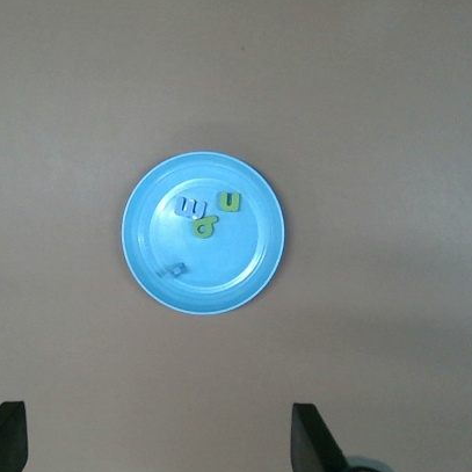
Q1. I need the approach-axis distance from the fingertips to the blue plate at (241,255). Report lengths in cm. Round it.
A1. ~40cm.

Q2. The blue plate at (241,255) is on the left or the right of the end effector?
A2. Right.

